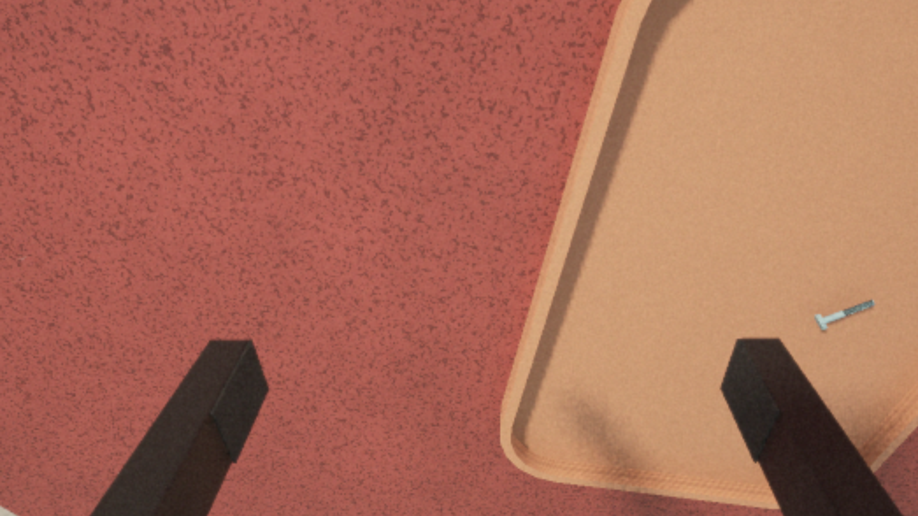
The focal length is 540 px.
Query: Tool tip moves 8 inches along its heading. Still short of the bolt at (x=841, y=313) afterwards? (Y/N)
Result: N.
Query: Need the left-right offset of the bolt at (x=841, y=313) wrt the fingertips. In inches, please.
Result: Right: 6.1 inches.
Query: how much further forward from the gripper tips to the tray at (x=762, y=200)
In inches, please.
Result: 4.4 inches.
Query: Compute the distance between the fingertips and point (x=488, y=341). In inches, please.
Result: 6.0 inches.
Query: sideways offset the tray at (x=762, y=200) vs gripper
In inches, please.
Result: Right: 4.2 inches.
